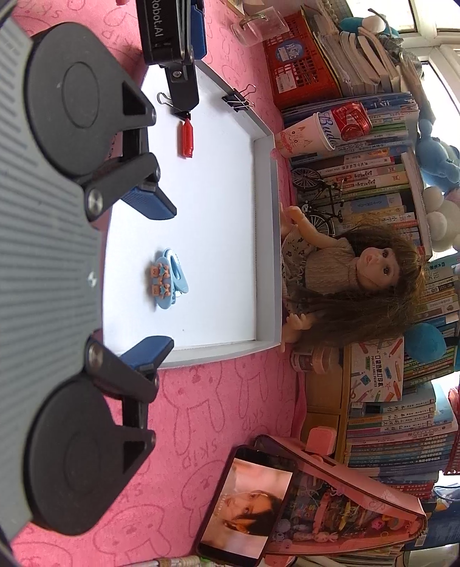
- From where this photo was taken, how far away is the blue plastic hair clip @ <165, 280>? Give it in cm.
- It's roughly 19.7cm from the lens.
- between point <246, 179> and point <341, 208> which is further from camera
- Farther: point <341, 208>
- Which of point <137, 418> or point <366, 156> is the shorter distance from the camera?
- Point <137, 418> is closer to the camera.
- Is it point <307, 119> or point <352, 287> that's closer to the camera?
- Should be point <352, 287>.
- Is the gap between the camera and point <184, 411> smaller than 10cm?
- No
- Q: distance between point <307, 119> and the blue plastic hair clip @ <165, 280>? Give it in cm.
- My estimate is 40.2cm.
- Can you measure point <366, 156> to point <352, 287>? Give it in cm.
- About 28.5cm, straight-line.
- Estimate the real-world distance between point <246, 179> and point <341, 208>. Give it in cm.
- About 23.6cm apart.
